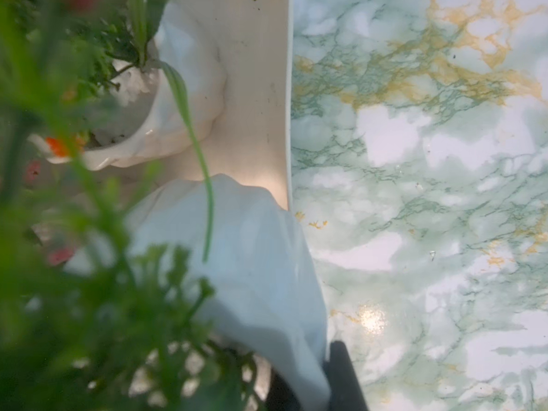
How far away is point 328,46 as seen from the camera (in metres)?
0.206

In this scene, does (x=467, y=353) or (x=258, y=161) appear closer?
(x=258, y=161)

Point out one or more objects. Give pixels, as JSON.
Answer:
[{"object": "cream-white storage box", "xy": [248, 58]}]

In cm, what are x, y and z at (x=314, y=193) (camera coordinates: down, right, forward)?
(-0.9, 3.2, 23.0)

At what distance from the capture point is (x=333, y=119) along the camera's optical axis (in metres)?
0.217

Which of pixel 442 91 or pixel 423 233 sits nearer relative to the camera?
pixel 442 91

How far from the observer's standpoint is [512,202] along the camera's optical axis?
22.6cm

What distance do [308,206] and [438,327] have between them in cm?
14.6

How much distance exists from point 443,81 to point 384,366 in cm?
21.8

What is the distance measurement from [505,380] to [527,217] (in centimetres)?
13.8

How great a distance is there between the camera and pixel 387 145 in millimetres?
220

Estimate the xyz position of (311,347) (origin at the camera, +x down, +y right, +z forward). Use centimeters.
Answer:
(3.5, 1.1, 8.4)

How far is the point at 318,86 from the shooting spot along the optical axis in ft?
0.698

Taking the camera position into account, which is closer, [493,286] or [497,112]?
[497,112]

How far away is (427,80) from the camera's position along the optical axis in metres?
0.208

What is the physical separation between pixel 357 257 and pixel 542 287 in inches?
6.21

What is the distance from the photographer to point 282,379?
0.256 feet

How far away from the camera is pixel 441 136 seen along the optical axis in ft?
0.712
